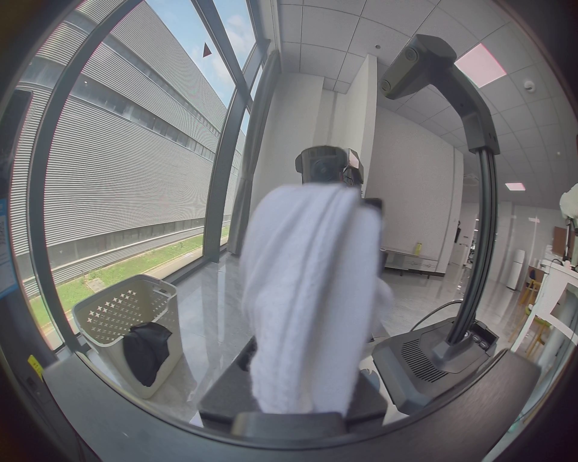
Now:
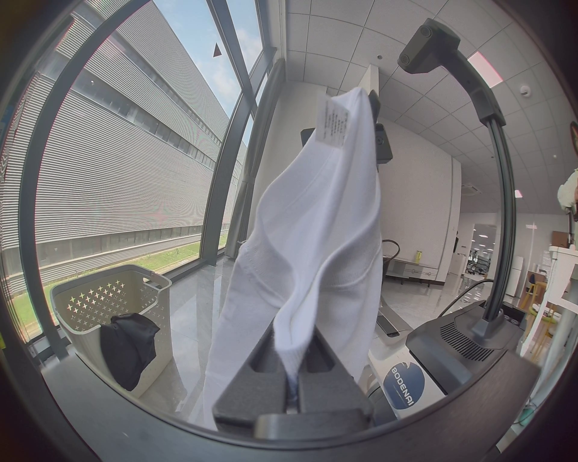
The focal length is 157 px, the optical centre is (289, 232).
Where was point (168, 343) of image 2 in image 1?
[179, 341]
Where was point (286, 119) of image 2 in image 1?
[283, 112]
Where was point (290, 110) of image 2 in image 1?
[287, 103]
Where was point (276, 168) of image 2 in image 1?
[274, 163]
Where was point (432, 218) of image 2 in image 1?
[433, 210]
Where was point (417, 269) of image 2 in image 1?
[416, 261]
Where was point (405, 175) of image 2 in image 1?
[405, 167]
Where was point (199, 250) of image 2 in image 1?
[202, 245]
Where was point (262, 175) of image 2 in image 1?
[261, 171]
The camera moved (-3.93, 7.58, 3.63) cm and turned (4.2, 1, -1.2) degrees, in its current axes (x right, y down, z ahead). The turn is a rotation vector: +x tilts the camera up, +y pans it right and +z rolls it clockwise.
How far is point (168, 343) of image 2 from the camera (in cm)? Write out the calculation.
Match in image 1: (179, 341)
Lens distortion: too large to triangulate
Depth by eye ≈ 39.6 cm
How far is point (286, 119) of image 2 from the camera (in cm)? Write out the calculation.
Match in image 1: (283, 112)
Lens distortion: too large to triangulate
Depth by eye ≈ 185.3 cm
